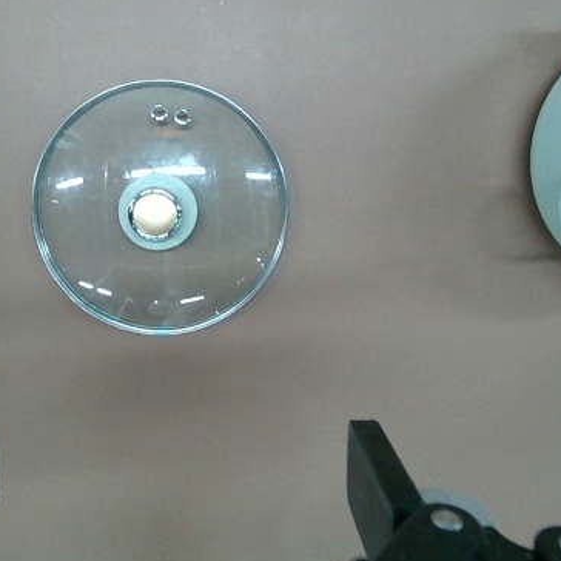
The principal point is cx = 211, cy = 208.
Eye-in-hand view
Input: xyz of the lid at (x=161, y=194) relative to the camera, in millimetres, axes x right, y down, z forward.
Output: (-42, -11, 506)
